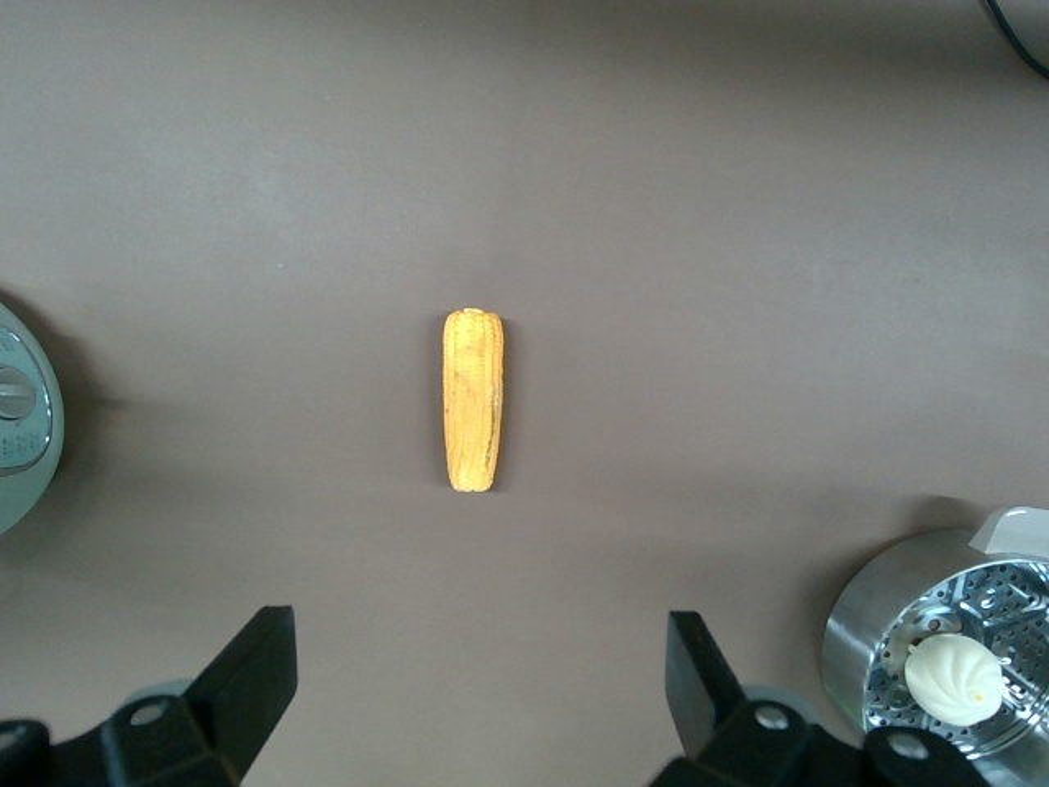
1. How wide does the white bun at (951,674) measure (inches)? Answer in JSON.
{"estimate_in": 3.0}
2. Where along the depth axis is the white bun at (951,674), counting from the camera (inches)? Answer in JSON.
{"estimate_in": 21.8}
